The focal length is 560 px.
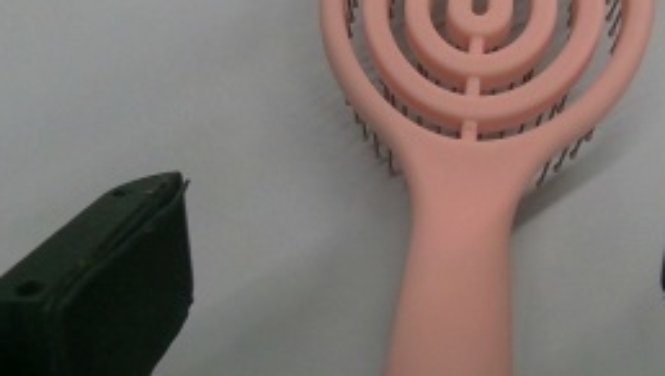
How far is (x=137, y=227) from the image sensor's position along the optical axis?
0.256ft

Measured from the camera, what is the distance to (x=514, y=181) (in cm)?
11.2

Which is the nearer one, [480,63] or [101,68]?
[480,63]

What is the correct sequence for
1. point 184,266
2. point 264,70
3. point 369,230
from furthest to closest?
point 264,70
point 369,230
point 184,266

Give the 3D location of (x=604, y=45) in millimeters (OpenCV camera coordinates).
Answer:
(77, -41, 152)

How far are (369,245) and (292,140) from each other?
3.6cm

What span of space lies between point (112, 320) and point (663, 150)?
13.5 cm

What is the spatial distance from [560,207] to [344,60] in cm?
6.5

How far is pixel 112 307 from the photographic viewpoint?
0.071 meters

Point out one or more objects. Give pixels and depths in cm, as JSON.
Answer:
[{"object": "brush handle", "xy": [454, 282], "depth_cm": 10.5}]

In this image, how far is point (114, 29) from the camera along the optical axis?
0.170 meters

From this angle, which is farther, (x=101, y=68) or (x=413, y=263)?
(x=101, y=68)

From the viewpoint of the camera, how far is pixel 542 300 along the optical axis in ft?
0.418

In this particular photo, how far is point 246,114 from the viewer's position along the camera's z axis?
0.154 meters

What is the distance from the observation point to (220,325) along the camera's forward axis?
13.2cm

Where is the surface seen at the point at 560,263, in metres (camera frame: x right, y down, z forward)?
(0.054, 0.018, 0.130)

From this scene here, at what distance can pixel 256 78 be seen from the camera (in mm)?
159

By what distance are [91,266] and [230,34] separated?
4.41 inches
